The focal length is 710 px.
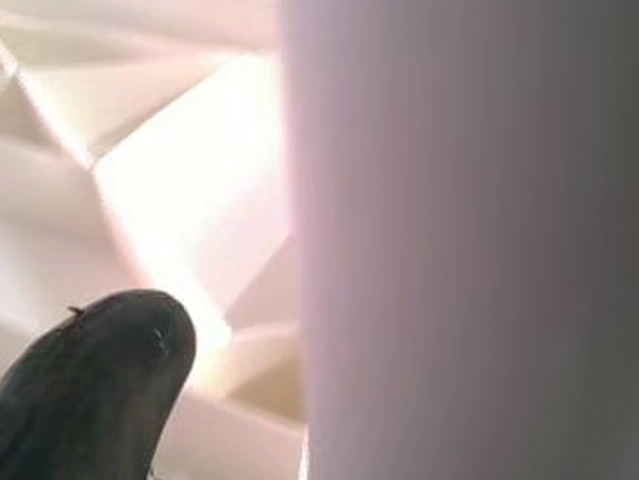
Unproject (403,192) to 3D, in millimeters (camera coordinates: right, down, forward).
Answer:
(8, -4, 66)

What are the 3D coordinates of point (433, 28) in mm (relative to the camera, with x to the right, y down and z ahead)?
(10, -19, 62)

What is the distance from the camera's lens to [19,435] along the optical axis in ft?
0.212

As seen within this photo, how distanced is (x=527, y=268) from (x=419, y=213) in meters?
0.012

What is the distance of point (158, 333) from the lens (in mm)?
85

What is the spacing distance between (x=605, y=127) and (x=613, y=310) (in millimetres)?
14

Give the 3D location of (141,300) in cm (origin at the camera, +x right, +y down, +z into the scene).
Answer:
(-2.3, 0.8, 9.1)

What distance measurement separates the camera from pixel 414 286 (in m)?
0.067

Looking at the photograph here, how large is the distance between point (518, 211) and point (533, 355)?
0.47 inches

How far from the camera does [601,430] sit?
0.181 feet

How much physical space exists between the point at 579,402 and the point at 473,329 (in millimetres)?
11

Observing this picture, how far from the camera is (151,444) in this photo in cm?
8.2

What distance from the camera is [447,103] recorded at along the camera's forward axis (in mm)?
62

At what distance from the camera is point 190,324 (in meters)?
0.093

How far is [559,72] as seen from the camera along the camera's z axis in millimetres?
54

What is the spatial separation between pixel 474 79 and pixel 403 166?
0.034ft

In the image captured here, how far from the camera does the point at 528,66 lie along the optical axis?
0.056 metres
